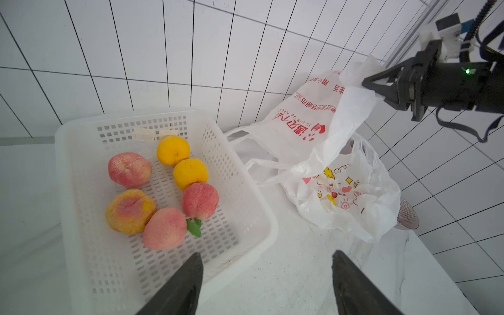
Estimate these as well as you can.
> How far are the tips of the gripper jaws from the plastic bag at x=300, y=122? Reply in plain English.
Straight-line range from the fingertips to the plastic bag at x=300, y=122: 43.0 centimetres.
